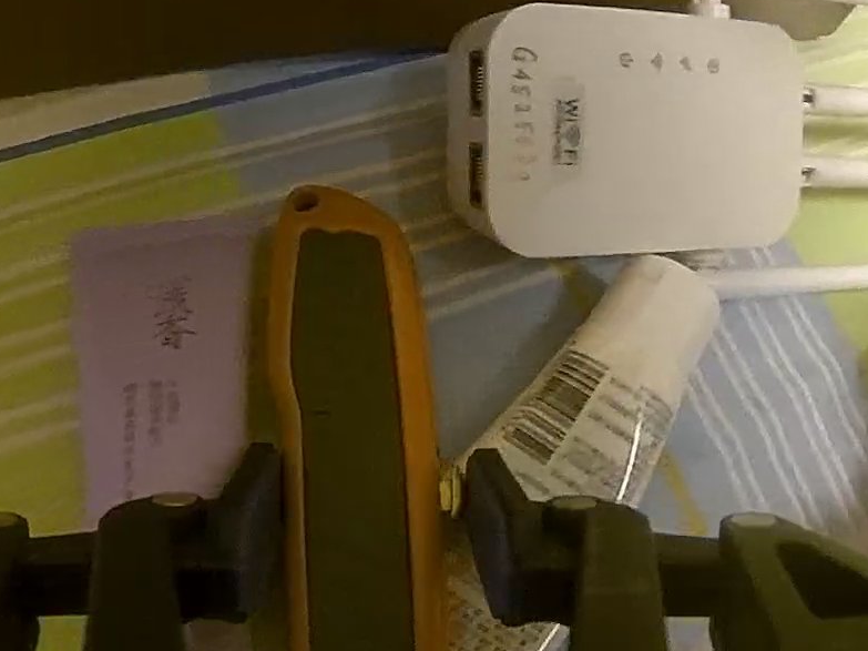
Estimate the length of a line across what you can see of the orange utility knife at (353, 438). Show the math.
Actual span ~ 2.9 cm
Opposite edges: (281, 445), (434, 432)
Span in the image = sqrt((434 - 281)**2 + (445 - 432)**2) = 154 px
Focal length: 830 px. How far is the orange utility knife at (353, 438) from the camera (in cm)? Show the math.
Distance from the camera = focal length * actual span / span in the image = 830 * 2.9 / 154 = 15.6 cm
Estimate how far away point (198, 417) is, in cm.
17.6
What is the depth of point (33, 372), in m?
0.18
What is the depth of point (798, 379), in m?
0.20
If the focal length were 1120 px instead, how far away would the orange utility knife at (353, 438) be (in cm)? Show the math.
Distance from the camera = focal length * actual span / span in the image = 1120 * 2.9 / 154 = 21.1 cm
